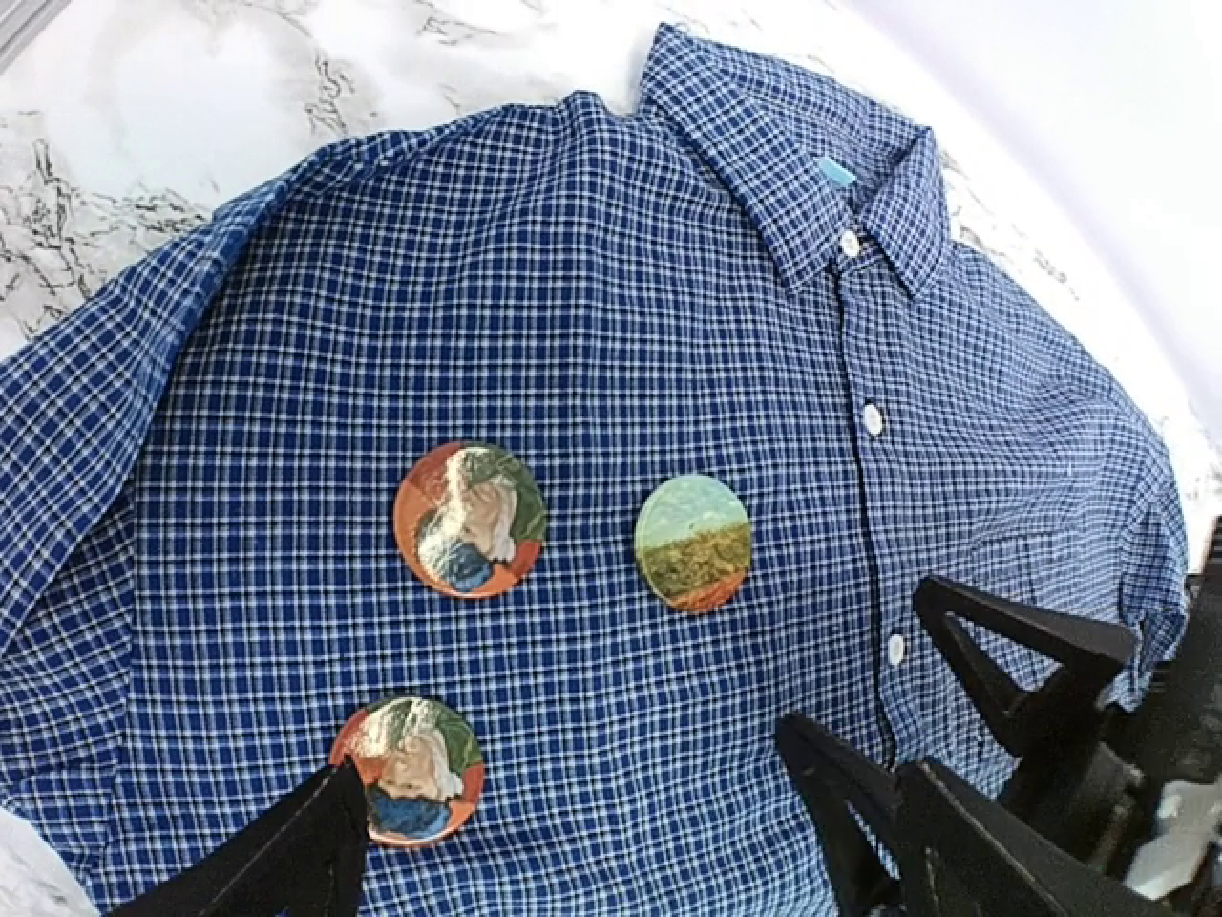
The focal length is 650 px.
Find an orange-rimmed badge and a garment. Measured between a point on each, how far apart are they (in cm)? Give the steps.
Orange-rimmed badge: pixel (468, 505), depth ≈ 17.4 cm
Garment: pixel (634, 300), depth ≈ 20.8 cm
Gap in the image plane ≈ 8.0 cm
Depth gap = 20.8 − 17.4 = 3.4 cm
Distance = √(gap in the image plane² + depth gap²) = √(8.0² + 3.4²) = 8.7 cm
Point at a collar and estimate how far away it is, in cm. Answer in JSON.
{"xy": [757, 115], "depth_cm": 22.7}
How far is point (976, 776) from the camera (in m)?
0.246
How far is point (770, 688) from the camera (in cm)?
20.9
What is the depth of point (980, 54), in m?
0.331
